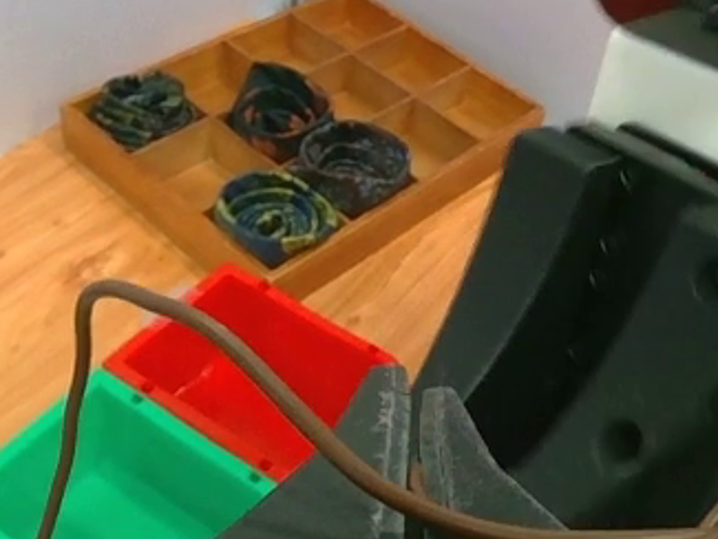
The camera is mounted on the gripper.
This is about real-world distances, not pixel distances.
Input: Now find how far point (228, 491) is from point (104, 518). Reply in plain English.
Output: Close to 0.094 m.
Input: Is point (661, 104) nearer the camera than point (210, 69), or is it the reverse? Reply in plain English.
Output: Point (661, 104) is nearer the lens.
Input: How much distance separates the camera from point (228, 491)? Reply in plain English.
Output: The camera is 0.565 m from point (228, 491).
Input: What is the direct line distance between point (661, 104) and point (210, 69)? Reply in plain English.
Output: approx 0.753 m
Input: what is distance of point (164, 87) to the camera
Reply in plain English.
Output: 0.806 m or so.
